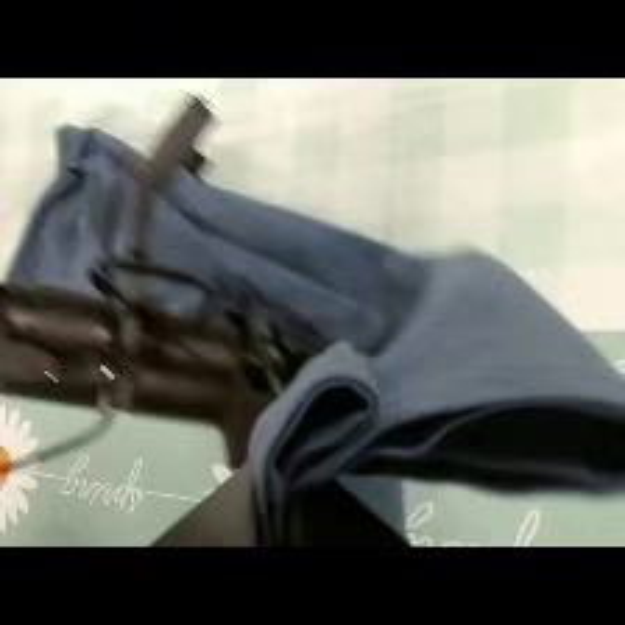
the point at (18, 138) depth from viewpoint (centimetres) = 68
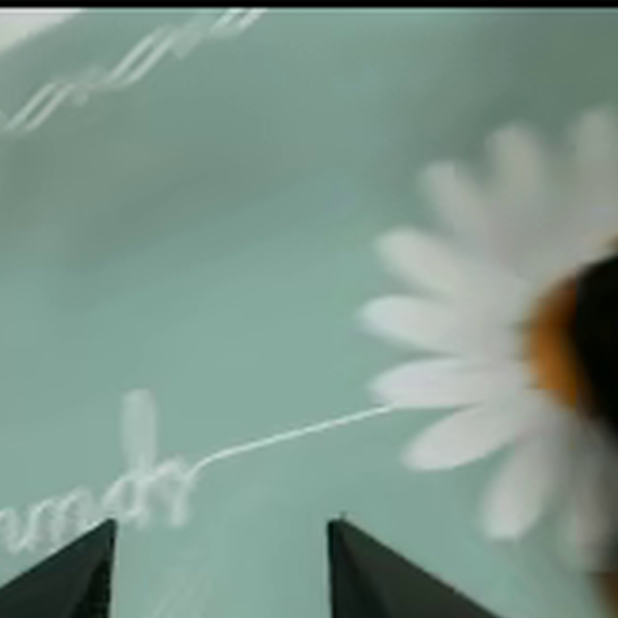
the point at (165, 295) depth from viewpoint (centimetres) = 27
